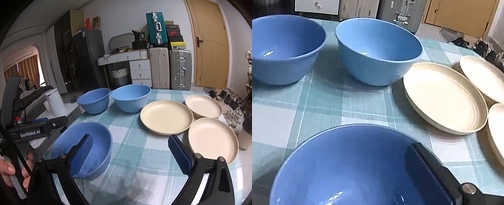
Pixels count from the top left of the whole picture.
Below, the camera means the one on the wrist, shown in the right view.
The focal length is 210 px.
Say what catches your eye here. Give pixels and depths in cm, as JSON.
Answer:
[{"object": "plates", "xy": [443, 97], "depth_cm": 40.5}, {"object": "checked table", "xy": [290, 118], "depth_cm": 29.8}]

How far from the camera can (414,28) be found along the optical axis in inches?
61.62

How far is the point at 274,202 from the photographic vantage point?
0.135 metres

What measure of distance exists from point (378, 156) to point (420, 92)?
203mm

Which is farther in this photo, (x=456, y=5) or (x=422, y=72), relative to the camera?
(x=456, y=5)

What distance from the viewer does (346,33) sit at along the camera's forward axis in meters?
0.399

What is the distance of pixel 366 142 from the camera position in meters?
0.222

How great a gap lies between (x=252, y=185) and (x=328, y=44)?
33.5cm

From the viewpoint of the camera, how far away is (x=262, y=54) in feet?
1.139

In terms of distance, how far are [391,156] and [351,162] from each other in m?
0.045

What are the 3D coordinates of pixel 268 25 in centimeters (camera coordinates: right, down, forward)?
(-20.1, -14.5, 33.3)

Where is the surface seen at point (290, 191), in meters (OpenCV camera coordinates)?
(-0.073, 0.082, 0.163)

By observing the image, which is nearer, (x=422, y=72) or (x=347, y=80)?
(x=347, y=80)

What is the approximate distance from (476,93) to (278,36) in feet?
1.456

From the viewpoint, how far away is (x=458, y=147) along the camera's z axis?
12.64 inches

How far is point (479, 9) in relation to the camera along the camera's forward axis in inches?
78.01

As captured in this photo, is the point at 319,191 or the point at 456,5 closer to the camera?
the point at 319,191

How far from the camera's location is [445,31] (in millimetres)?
2056
